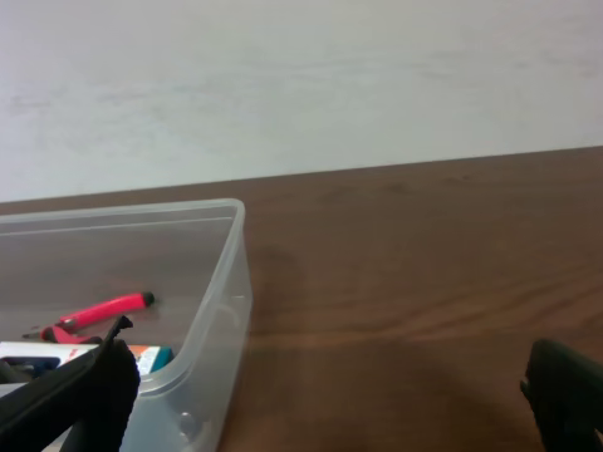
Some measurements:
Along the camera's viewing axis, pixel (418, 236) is 17 in out.
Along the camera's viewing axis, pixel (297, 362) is 12 in out.
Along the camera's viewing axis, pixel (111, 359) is 4 in out.
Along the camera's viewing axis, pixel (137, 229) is 14 in out.
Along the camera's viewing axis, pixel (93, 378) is 3 in out.
